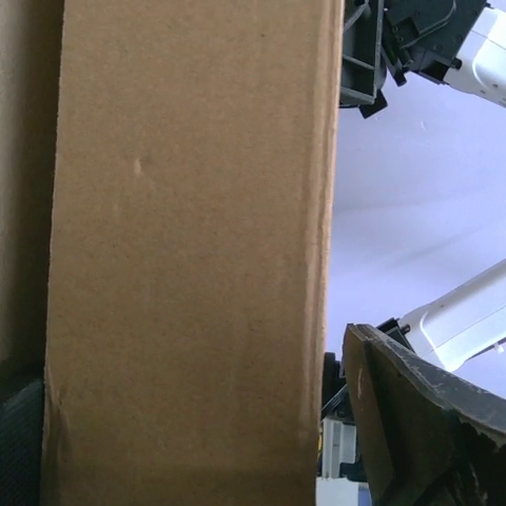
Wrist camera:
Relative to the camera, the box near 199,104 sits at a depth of 95 mm.
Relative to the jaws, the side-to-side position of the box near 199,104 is 5 mm to the left.
